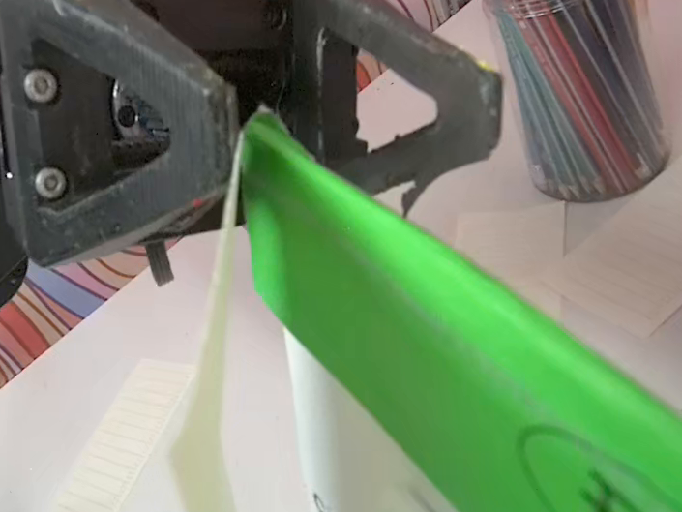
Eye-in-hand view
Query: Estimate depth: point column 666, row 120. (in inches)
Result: 20.0 inches
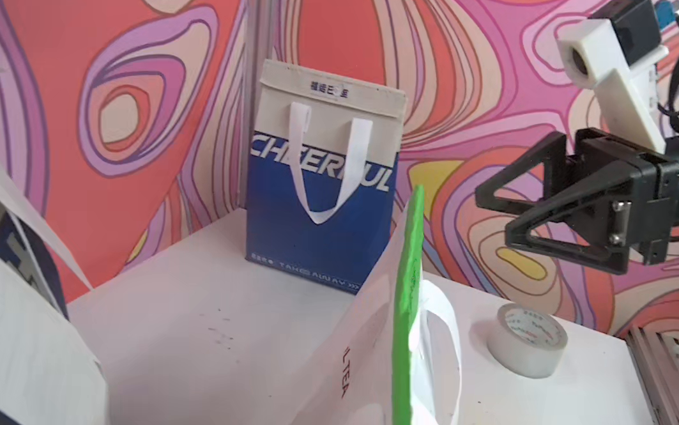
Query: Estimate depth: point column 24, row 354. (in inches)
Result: 7.1 inches
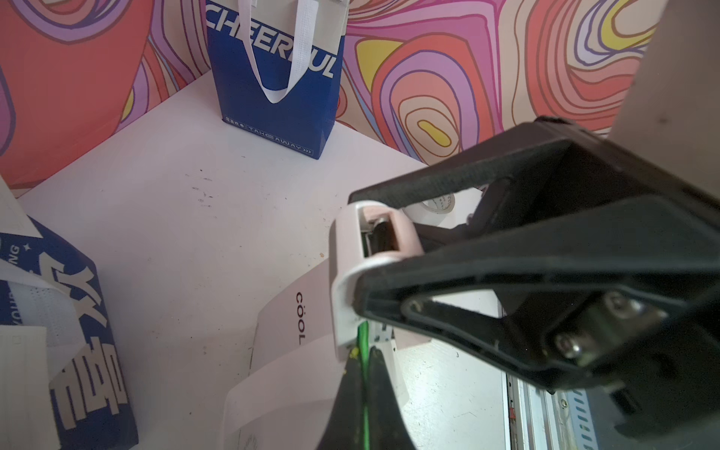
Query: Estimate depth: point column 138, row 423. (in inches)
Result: 9.8 inches
